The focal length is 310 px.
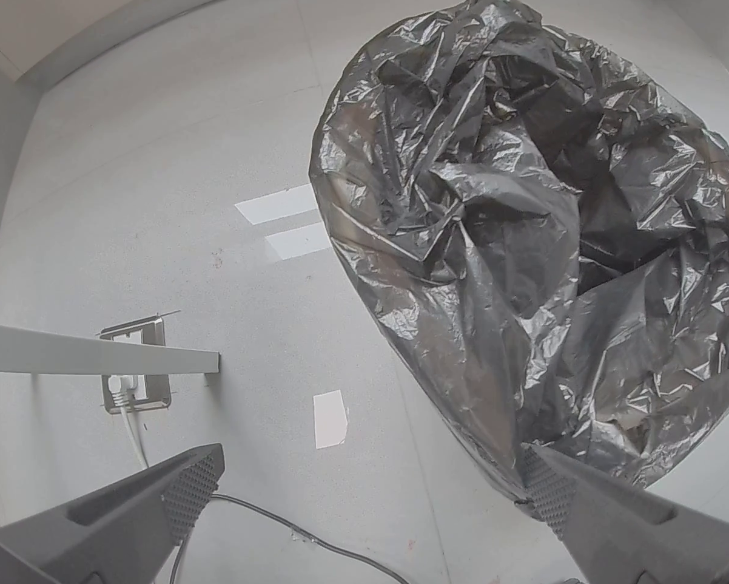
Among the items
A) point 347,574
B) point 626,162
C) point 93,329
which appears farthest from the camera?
point 93,329

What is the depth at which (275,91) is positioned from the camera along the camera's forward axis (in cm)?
45.6

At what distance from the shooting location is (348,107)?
0.117 meters

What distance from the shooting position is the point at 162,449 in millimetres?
328

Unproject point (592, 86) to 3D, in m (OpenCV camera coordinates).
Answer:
(0.146, -0.132, 0.151)

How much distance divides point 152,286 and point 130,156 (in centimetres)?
26.6

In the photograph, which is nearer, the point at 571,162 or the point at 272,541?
the point at 571,162

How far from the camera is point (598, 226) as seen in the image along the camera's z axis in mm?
180

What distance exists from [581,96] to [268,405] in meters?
0.401

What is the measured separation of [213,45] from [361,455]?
2.549ft

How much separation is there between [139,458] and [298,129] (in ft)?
1.664

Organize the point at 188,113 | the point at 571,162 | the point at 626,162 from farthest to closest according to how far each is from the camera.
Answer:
the point at 188,113
the point at 571,162
the point at 626,162

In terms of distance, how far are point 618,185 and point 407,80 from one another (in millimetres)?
154

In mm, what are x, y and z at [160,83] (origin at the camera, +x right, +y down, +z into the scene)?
(-410, -421, 490)

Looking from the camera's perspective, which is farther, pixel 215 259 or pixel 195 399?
pixel 215 259

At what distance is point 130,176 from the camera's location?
435 mm

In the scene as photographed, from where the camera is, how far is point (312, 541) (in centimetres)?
29.4

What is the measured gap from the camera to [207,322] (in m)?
0.369

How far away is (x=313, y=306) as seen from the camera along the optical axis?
36.7 cm

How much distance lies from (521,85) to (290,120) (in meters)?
0.378

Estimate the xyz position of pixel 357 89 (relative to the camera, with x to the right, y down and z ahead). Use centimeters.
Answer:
(-0.3, -8.5, 11.8)

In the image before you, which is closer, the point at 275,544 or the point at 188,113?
the point at 275,544

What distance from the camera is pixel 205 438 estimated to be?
0.332m
